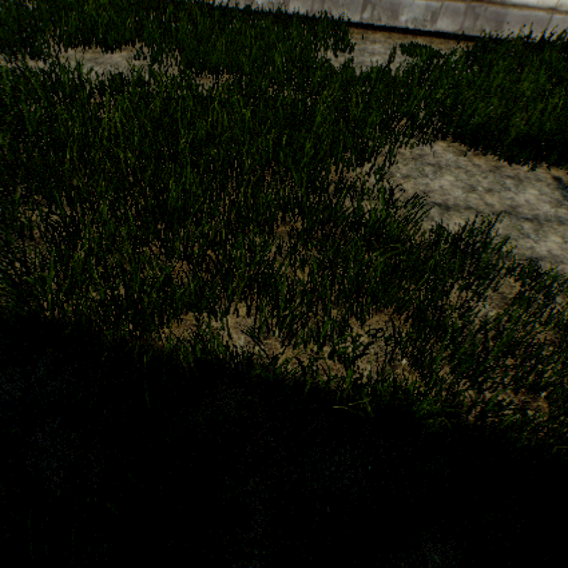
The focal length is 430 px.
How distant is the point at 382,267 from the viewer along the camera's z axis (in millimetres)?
3678

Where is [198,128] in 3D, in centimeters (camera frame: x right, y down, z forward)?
(-109, -197, 523)

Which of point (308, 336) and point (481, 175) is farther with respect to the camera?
point (481, 175)

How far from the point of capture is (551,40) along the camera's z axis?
9.57 meters

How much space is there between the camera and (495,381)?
324 cm

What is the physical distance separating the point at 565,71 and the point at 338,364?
357 inches

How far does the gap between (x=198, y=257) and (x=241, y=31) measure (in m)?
7.22

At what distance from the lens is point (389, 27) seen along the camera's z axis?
11.5 meters

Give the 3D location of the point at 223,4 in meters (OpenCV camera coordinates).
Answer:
(-1.63, -7.48, 10.99)

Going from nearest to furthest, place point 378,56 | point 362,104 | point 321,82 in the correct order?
1. point 362,104
2. point 321,82
3. point 378,56

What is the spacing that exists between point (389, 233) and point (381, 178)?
3.91 ft

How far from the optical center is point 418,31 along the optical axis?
11.4m

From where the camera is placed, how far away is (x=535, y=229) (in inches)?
198

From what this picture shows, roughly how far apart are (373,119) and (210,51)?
11.3ft

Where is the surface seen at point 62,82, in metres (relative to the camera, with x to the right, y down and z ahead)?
(-3.18, -2.90, 5.73)

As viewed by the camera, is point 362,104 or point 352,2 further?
point 352,2

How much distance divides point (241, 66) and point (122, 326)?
19.4ft

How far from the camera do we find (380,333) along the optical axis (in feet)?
11.9

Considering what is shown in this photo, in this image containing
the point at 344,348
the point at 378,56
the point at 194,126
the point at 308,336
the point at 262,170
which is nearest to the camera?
the point at 344,348

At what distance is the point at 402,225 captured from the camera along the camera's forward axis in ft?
14.3

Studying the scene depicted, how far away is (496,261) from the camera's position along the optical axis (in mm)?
4277

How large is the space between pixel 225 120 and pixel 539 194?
4.06 metres

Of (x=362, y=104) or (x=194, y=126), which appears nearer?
(x=194, y=126)
